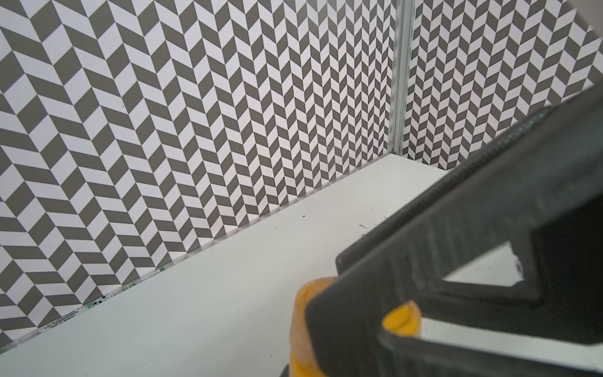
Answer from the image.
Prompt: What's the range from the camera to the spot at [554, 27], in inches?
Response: 18.1 inches

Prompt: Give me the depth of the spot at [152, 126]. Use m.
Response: 0.415 metres

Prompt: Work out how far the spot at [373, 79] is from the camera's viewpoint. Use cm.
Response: 65.6 centimetres

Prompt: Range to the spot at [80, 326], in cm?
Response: 38.5 centimetres

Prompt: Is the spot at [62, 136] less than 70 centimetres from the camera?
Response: Yes

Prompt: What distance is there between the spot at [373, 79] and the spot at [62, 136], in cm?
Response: 56.8 centimetres

